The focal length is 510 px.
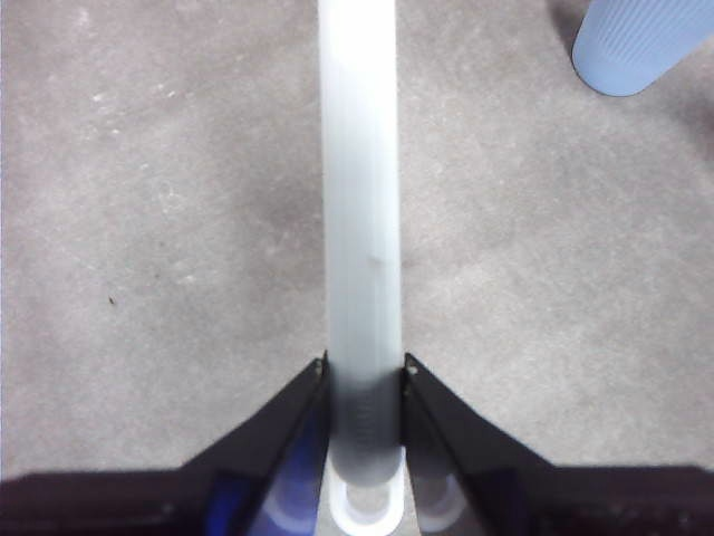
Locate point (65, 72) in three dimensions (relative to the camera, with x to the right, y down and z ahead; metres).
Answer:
(-0.197, -0.129, 0.333)

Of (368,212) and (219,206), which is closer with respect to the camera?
(368,212)

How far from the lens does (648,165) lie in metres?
0.32

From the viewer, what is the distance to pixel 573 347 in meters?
0.29

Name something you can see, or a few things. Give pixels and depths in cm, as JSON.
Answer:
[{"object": "grey handle", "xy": [359, 222], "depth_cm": 11.2}]

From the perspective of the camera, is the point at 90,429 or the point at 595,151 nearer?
the point at 90,429

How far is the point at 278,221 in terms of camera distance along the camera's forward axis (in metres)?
0.31

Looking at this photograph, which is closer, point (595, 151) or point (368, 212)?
point (368, 212)

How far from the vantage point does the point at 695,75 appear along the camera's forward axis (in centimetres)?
34.0

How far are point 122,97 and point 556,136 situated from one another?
11.05 inches

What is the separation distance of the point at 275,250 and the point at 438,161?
11.7 centimetres

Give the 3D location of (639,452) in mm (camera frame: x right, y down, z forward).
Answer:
(149, 100, 277)

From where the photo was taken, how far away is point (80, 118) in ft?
1.06

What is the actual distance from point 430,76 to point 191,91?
0.514ft

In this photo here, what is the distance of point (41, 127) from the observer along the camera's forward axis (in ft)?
1.06

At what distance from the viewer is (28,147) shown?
31.8 centimetres

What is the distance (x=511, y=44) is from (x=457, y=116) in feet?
0.22

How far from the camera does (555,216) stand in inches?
12.31
